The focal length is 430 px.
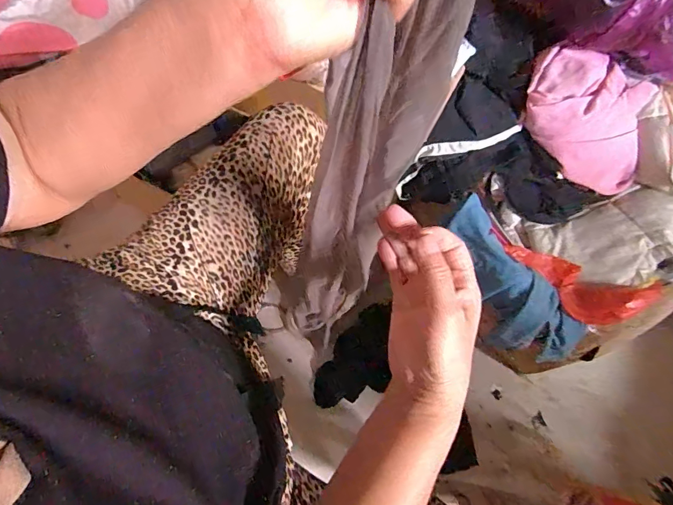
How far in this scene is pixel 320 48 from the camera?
0.207m

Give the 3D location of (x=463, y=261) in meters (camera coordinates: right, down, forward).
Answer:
(0.100, 0.008, 0.354)

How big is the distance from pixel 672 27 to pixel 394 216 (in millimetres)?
526

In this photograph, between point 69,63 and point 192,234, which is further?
point 192,234

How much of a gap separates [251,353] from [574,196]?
0.530 metres

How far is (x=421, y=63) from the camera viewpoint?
24.2 centimetres

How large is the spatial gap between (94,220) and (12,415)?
0.587 meters

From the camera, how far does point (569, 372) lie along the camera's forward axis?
0.935m

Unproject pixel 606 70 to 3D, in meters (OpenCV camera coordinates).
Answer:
(0.389, -0.264, 0.658)

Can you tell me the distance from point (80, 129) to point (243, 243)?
268 mm

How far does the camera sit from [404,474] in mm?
315

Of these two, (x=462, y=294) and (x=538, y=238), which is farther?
(x=538, y=238)

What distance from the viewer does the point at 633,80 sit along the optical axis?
662mm

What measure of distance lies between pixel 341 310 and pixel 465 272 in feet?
1.940

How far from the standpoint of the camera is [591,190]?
0.687 m

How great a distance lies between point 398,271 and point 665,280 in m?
0.497

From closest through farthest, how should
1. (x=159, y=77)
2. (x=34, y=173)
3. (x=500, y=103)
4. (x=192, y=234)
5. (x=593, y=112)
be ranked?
(x=159, y=77) < (x=34, y=173) < (x=192, y=234) < (x=593, y=112) < (x=500, y=103)

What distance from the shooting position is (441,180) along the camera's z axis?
692 millimetres

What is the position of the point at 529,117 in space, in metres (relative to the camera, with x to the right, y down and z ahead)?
(0.274, -0.193, 0.643)

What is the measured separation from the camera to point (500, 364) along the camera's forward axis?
0.919 m

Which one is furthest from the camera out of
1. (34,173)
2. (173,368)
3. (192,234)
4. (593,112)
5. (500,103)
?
(500,103)

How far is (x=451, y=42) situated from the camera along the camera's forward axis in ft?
0.765

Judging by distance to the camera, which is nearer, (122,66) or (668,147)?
(122,66)
